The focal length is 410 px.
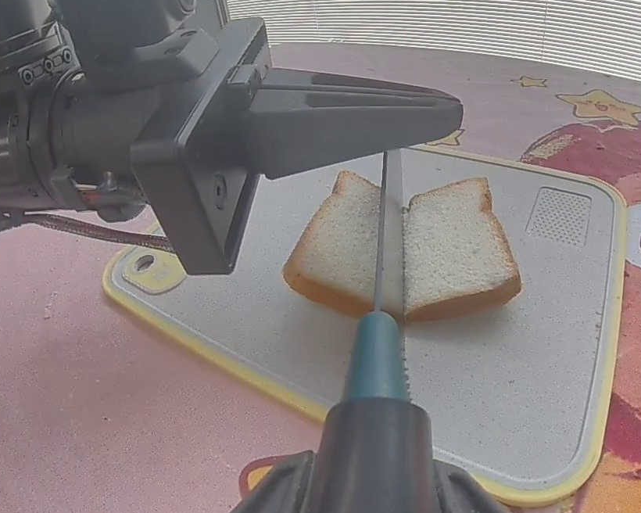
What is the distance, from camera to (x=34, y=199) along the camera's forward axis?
0.15m

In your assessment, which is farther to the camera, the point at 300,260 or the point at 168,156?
the point at 300,260

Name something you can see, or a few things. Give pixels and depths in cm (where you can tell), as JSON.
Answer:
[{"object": "knife", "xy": [376, 358]}, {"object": "white cutting board", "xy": [503, 391], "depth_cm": 13.1}]

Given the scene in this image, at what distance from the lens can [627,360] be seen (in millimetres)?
129

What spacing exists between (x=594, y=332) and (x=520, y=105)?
243mm

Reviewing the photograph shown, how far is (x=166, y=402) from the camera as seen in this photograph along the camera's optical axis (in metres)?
0.16

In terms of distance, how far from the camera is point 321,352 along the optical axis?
0.16 m

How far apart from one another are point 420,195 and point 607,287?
10.2 cm

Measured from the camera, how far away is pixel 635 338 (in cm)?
13.6

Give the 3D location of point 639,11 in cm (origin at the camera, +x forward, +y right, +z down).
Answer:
(53.8, 56.5, -45.5)

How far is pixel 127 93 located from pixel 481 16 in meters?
0.86

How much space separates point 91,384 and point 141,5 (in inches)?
6.12

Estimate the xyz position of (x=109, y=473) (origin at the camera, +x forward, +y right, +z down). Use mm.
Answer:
(139, -82, 82)

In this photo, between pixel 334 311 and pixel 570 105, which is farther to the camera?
pixel 570 105

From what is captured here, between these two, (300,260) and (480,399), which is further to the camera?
(300,260)

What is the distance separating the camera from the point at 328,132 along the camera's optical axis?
142mm

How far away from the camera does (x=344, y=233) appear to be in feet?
0.61

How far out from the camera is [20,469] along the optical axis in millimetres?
144
